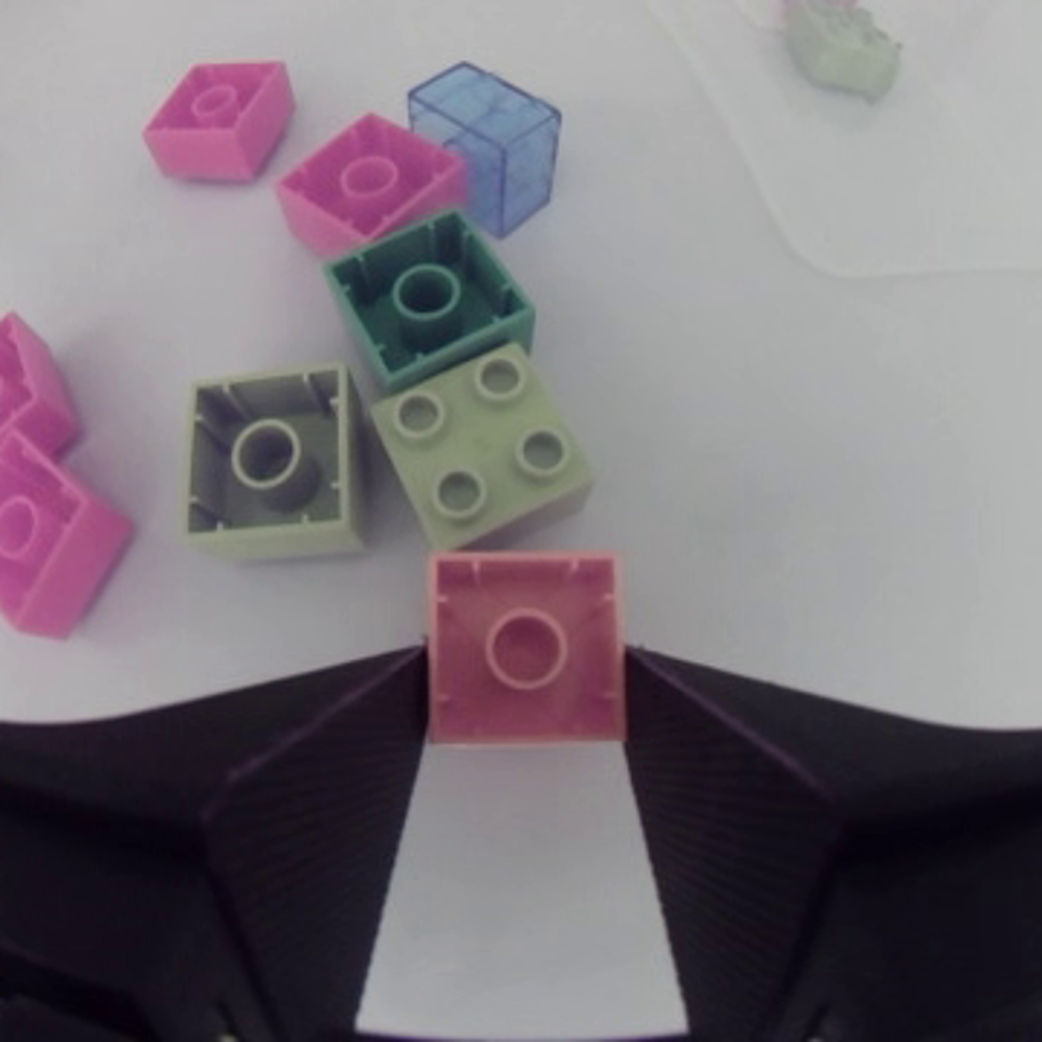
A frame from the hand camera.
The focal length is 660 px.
1. Taking image rows numbered from the top, is the row of the gripped brick at (525, 644) minus the row of the loose bricks at (479, 447) positive or negative?
positive
2. Taking image rows numbered from the top, is the row of the loose bricks at (479, 447) minus the row of the gripped brick at (525, 644) negative or positive?
negative
